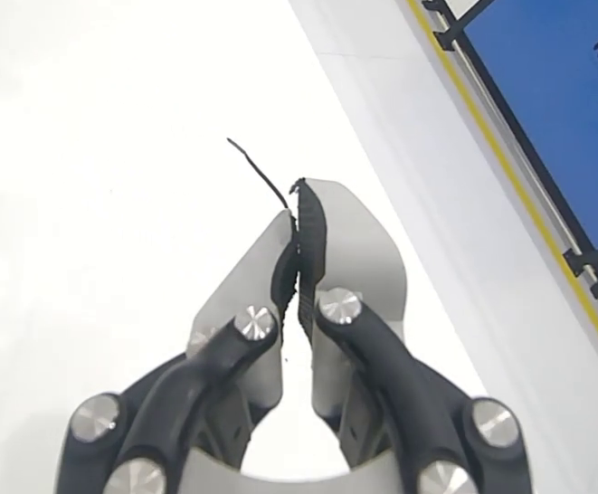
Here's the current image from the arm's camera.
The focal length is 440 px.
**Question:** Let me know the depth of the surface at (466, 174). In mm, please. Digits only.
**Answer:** 1845

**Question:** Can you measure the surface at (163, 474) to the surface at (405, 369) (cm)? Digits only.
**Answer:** 4.4

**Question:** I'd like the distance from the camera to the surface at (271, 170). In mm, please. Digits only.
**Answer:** 411

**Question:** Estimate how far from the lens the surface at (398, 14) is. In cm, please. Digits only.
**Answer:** 203.1

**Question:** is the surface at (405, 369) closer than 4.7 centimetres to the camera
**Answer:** no

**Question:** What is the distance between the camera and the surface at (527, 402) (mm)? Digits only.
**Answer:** 1519

